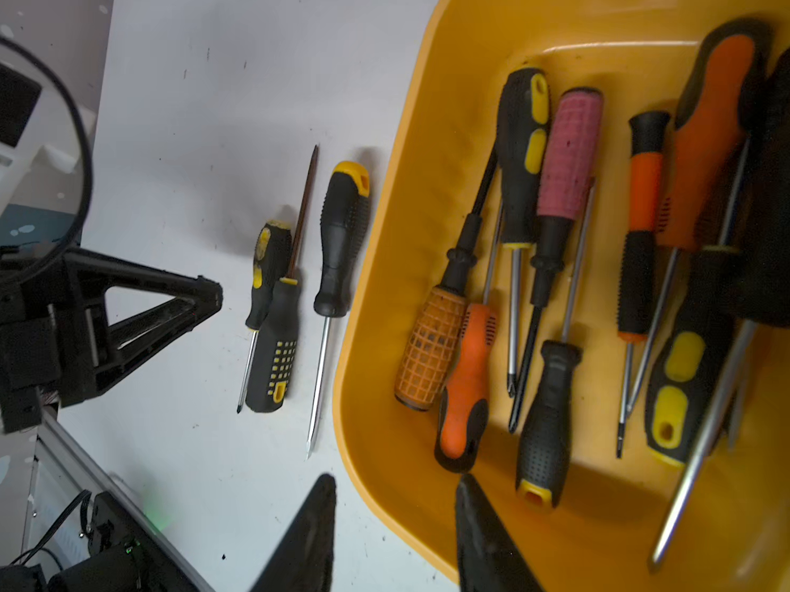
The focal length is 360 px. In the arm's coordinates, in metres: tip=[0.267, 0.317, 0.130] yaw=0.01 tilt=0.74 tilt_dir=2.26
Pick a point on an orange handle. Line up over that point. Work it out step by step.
Orange handle: pixel (464, 400)
Where the gripper would land: (489, 412)
Error right in the image ≈ -0.010 m
Error up in the image ≈ 0.006 m
Image right, in the arm's axes = (cos(yaw), sin(yaw)) = (cos(0.01), sin(0.01)) = (1.000, 0.010)
Image up, in the arm's axes = (-sin(yaw), cos(yaw)) = (-0.010, 1.000)
Move = error right × image right + error up × image up = -0.010 × (1.000, 0.010) + 0.006 × (-0.010, 1.000) = (-0.010, 0.006) m
Target = tip + move = (0.267, 0.317) + (-0.010, 0.006) = (0.257, 0.323) m
Length of the move = √((-0.010)² + 0.006²) = 0.012 m
Lined up to begin with (within 0.02 m)? 0.012 < 0.02, so yes
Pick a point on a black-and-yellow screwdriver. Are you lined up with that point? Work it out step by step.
Black-and-yellow screwdriver: pixel (273, 355)
Where the gripper would land: (489, 412)
Error right in the image ≈ -0.150 m
Error up in the image ≈ 0.019 m
Image right, in the arm's axes = (cos(yaw), sin(yaw)) = (cos(0.01), sin(0.01)) = (1.000, 0.010)
Image up, in the arm's axes = (-sin(yaw), cos(yaw)) = (-0.010, 1.000)
Move = error right × image right + error up × image up = -0.150 × (1.000, 0.010) + 0.019 × (-0.010, 1.000) = (-0.150, 0.017) m
Target = tip + move = (0.267, 0.317) + (-0.150, 0.017) = (0.117, 0.334) m
Length of the move = √((-0.150)² + 0.017²) = 0.151 m
Lined up (within 0.02 m)? 0.151 ≥ 0.02, so no
